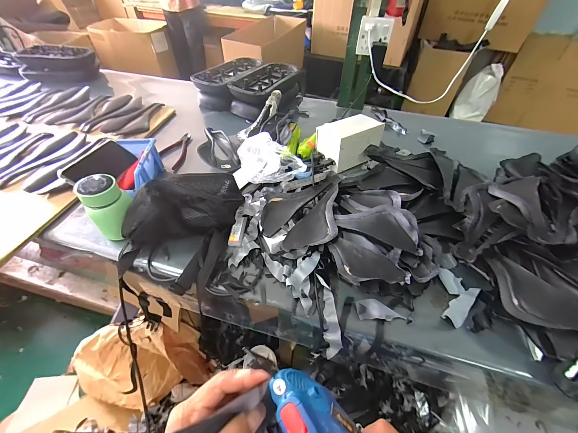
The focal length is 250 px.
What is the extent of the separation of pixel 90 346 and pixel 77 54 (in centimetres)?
118.5

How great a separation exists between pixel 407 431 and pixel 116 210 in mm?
1102

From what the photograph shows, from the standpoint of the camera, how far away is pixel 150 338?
0.824m

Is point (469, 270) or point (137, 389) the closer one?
point (469, 270)

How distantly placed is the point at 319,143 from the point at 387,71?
7.062ft

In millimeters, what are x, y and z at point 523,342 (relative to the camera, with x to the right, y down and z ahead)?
(374, 202, 400)

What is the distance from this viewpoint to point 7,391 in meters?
1.080

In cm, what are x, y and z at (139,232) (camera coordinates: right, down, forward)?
(-26.8, 2.9, 44.9)

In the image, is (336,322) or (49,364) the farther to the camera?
(49,364)

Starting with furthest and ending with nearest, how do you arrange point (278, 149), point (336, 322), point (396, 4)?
point (396, 4)
point (278, 149)
point (336, 322)

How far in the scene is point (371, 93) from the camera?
2.435 meters

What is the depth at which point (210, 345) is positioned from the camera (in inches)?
36.81

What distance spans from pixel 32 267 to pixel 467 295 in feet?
5.907

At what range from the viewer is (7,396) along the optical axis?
3.499 ft

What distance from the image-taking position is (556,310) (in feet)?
1.199

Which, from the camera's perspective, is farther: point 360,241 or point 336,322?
point 360,241

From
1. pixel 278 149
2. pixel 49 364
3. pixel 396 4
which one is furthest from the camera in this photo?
pixel 49 364

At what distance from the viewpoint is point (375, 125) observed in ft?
2.068

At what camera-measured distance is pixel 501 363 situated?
0.391 metres

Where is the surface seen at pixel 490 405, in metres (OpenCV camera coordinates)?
(0.686, 0.647, 0.857)

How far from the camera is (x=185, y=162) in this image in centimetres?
71.2

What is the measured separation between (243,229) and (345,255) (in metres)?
0.210

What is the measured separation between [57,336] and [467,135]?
77.52 inches
